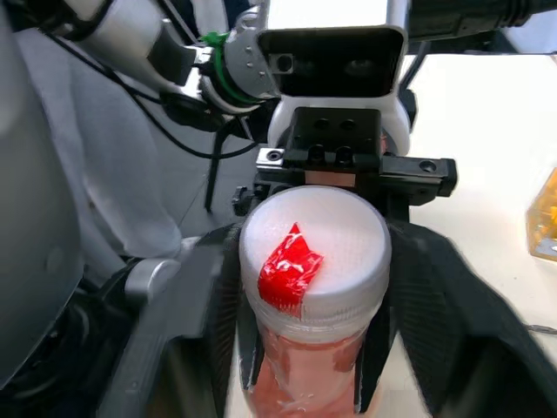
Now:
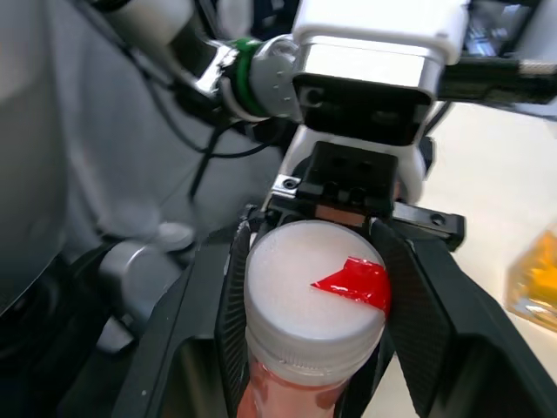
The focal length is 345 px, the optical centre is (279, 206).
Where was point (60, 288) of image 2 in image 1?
[90, 314]
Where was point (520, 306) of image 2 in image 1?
[546, 249]
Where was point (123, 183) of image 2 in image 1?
[139, 206]
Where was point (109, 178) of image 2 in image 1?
[124, 203]
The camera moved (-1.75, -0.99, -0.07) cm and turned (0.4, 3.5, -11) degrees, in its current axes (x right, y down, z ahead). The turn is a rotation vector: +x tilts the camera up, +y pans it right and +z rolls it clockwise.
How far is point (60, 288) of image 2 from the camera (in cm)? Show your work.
Same point in image 1: (90, 314)
Lens distortion: small
Corrected for the turn = (90, 314) rotated by (-0.4, -3.5, 11) degrees = (43, 279)
Disparity in x = 43 − 60 = -17 px
Pixels from centre = 43 − 279 = -236 px
Depth = (focal length × move right − pixels from centre × move ahead) / disparity = (345 × (-1.75) − (-236) × (-0.07)) / (-17) = (-603.75 − 16.52) / (-17) = -620.27 / (-17) = 36.5 cm
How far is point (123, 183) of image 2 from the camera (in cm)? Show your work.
Same point in image 1: (139, 206)
Lens distortion: small
Corrected for the turn = (139, 206) rotated by (-0.4, -3.5, 11) degrees = (116, 179)
Disparity in x = 116 − 123 = -7 px, too small to triangulate
Depth ≈ 89.9 cm
